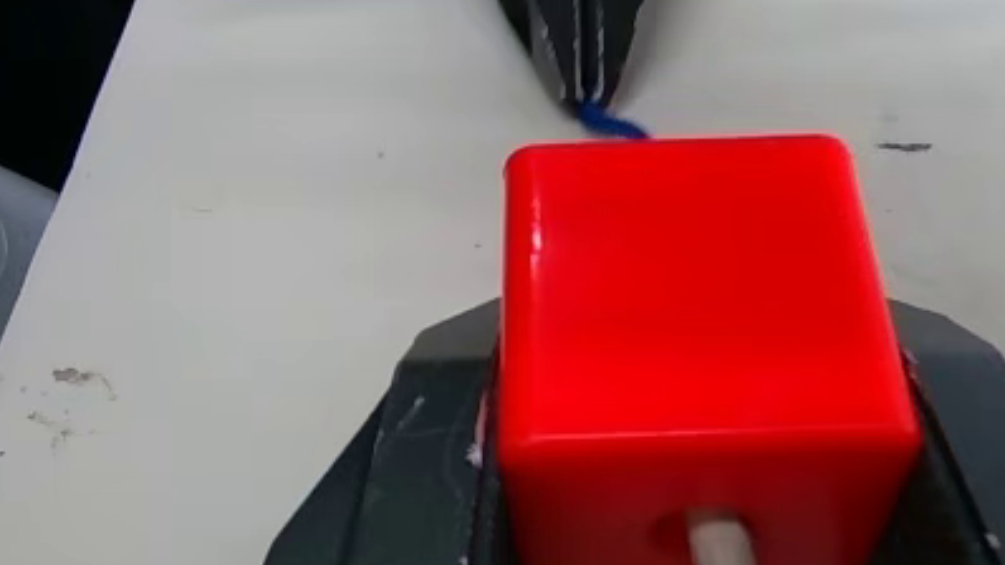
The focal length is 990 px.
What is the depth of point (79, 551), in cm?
8.8
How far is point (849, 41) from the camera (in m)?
0.121
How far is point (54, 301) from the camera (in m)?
0.105
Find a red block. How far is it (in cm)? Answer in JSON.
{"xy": [703, 359], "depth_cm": 7.1}
